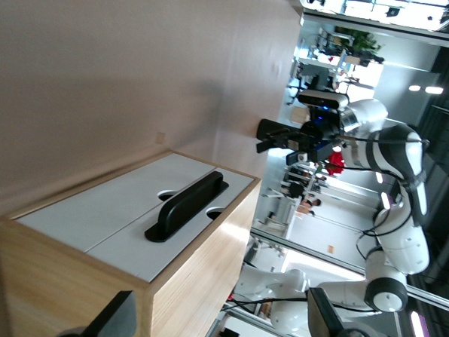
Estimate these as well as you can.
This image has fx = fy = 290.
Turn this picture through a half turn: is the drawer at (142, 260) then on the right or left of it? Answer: right
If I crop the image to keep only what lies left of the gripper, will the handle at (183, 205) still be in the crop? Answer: yes
